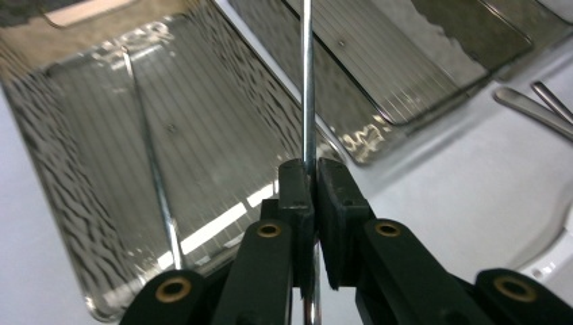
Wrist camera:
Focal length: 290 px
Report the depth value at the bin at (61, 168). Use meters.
approximately 0.188 m
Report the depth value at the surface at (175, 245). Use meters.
approximately 0.222 m
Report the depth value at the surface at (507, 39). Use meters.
approximately 0.244 m
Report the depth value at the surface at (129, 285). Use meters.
approximately 0.207 m
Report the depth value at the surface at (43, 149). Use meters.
approximately 0.181 m
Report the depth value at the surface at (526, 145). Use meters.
approximately 0.283 m
